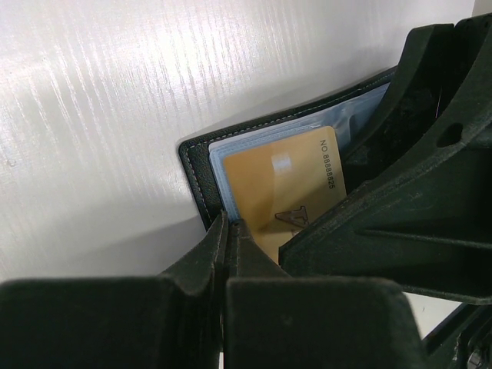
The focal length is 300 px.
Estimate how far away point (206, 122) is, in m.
0.139
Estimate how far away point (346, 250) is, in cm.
11.9
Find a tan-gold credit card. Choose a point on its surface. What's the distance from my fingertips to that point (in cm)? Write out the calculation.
Where the fingertips would meet: pixel (235, 226), depth ≈ 14.9 cm
Tan-gold credit card: pixel (286, 181), depth ≈ 14.4 cm
Forward = object depth - fingertip depth = 14.4 - 14.9 = -0.5 cm
Right of the fingertips ≈ 2.5 cm
Down from the fingertips ≈ -2.2 cm
Straight-line distance = √(forward² + right² + down²) = √((-0.5)² + 2.5² + (-2.2)²) = 3.4 cm
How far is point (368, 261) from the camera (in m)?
0.120
